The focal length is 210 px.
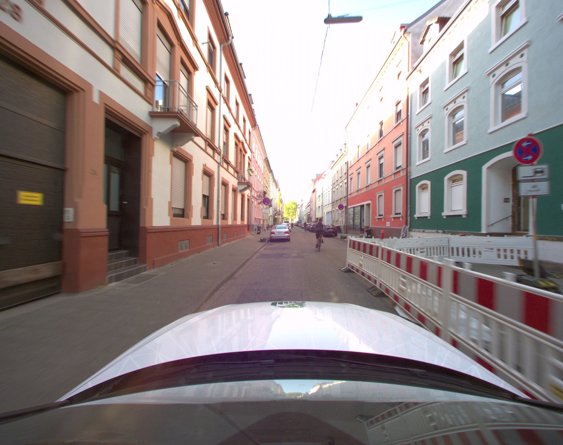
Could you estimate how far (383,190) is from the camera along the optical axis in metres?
17.5

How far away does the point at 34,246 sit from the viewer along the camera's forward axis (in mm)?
3532

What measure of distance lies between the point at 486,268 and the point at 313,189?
6104 cm

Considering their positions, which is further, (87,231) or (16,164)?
(87,231)

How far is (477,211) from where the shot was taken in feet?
29.2

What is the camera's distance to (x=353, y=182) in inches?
1009

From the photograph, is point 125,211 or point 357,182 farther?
point 357,182

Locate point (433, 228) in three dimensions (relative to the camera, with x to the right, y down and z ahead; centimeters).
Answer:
(811, 41, 1155)

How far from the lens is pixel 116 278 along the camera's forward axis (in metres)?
4.77

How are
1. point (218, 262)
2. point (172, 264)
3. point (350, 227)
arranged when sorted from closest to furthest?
point (172, 264) < point (218, 262) < point (350, 227)

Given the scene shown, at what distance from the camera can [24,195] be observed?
11.0ft

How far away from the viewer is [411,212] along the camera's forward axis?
13.6 metres

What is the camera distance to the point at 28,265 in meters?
3.41

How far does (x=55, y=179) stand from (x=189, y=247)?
4.95 m

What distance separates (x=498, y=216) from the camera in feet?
27.9

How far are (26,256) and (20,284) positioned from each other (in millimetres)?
435

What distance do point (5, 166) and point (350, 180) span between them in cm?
2761

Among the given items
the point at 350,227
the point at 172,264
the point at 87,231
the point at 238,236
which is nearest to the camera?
the point at 87,231

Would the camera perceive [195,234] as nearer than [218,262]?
No

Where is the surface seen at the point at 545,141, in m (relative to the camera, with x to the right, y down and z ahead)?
(8.06, -2.42, 6.53)

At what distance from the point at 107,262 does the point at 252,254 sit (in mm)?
5687

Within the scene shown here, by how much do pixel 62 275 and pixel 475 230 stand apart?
43.3 ft

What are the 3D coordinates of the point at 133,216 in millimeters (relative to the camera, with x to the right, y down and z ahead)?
(-4234, -121, 5867)
